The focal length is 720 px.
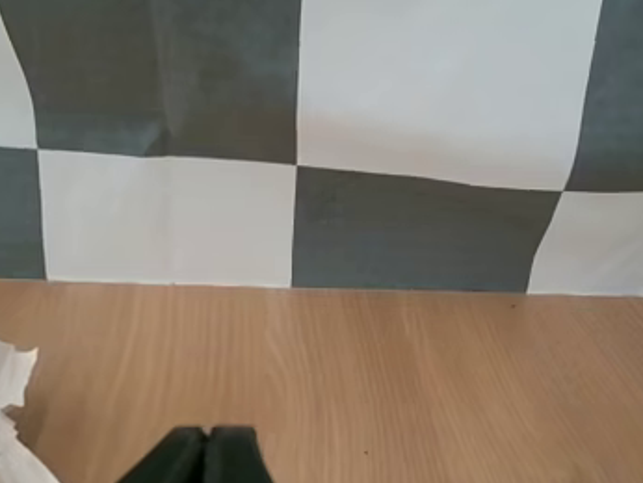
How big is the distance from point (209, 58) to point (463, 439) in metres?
0.236

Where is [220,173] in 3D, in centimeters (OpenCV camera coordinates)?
(-6.1, -4.1, 43.4)

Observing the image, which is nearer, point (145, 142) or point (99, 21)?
point (99, 21)

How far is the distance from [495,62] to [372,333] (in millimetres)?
169

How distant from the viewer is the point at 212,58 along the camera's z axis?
0.385m

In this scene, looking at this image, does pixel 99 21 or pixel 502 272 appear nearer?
pixel 99 21

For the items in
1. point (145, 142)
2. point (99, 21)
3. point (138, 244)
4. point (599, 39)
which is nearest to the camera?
point (99, 21)

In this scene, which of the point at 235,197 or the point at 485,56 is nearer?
the point at 485,56

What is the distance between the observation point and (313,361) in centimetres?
40.0

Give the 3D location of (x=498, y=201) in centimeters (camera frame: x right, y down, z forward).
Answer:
(10.8, -2.4, 44.3)

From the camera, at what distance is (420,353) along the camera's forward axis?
1.358 ft

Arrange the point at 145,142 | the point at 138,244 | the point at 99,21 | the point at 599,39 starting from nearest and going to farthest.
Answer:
the point at 99,21
the point at 599,39
the point at 145,142
the point at 138,244

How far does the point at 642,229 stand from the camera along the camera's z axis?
0.460m

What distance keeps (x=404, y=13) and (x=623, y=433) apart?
0.242 metres

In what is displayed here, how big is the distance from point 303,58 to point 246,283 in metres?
0.155

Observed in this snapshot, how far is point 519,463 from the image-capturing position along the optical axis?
33.9cm

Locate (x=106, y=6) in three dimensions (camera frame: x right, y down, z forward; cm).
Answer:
(-10.9, -12.0, 36.5)

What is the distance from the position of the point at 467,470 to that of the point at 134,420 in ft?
0.521

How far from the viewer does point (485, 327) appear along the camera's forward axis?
0.445 m

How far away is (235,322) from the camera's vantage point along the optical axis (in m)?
0.429

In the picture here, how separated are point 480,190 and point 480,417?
0.140 metres

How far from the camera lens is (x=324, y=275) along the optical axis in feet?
1.547

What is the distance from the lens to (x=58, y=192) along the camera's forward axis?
436 mm
